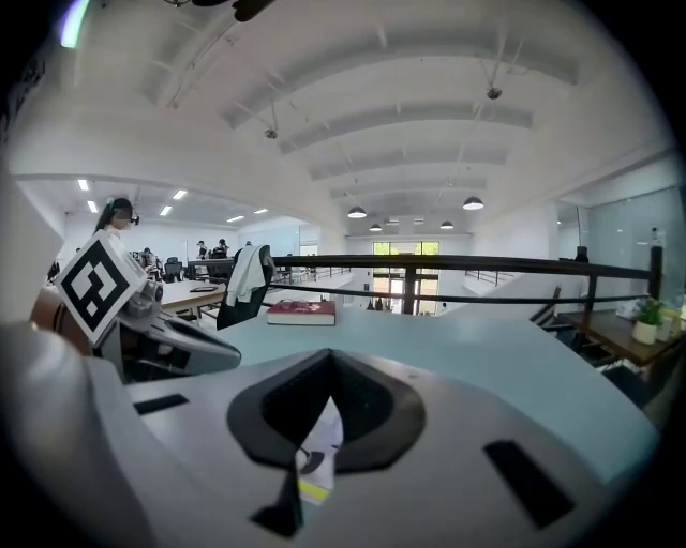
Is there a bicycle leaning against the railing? No, there is no bicycle in view.
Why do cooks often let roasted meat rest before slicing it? Resting helps the meat keep more of its juices when it is cut.
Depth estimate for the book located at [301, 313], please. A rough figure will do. around 2 ft
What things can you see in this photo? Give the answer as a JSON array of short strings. ["gripper", "black and white square marker", "table", "red book", "chair", "white cloth", "black railing", "potted plant", "hanging lamps", "person"]
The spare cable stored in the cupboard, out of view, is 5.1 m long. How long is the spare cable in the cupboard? It is 5.1 m long.
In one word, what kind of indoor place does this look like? Office
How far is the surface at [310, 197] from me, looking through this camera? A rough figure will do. around 16 ft
